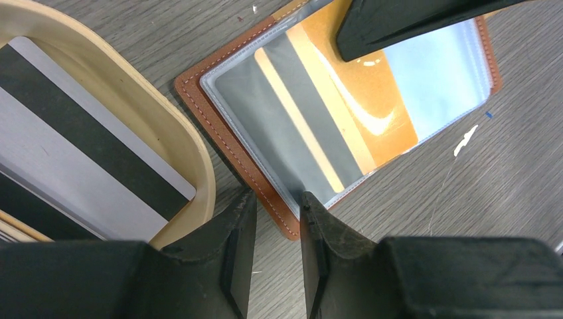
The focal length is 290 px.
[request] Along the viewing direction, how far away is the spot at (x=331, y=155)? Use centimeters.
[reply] 15.4 centimeters
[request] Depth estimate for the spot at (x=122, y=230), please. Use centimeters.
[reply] 12.0 centimeters
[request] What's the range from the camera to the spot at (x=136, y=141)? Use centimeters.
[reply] 11.7 centimeters
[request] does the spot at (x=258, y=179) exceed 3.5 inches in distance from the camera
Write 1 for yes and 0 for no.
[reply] 1
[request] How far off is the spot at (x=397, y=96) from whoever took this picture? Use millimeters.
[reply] 157 millimeters
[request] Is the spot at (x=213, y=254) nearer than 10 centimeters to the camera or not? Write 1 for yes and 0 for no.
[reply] 1
